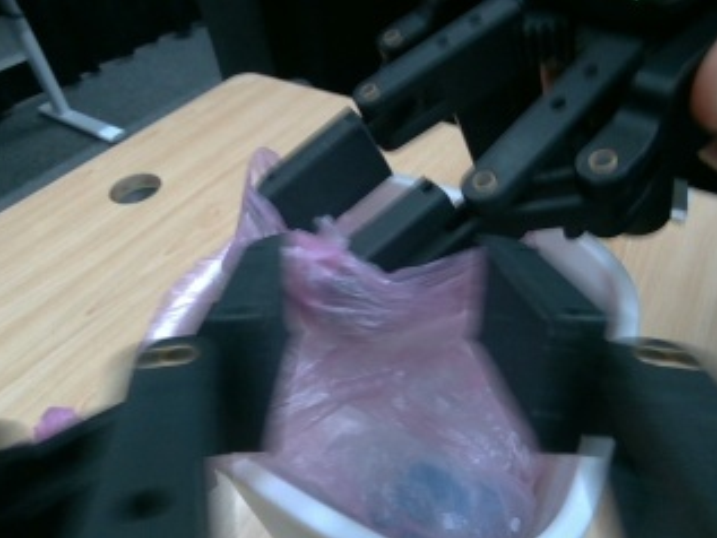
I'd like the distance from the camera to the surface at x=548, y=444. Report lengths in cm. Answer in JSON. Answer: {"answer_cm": 7.9}
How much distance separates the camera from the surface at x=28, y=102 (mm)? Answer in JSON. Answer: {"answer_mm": 2005}
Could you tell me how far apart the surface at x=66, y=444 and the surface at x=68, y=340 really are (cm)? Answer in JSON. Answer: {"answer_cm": 32.2}
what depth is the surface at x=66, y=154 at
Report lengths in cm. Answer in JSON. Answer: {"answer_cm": 176.3}
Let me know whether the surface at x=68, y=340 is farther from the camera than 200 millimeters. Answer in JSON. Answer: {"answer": true}
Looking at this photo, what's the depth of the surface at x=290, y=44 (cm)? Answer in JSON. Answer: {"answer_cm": 139.2}
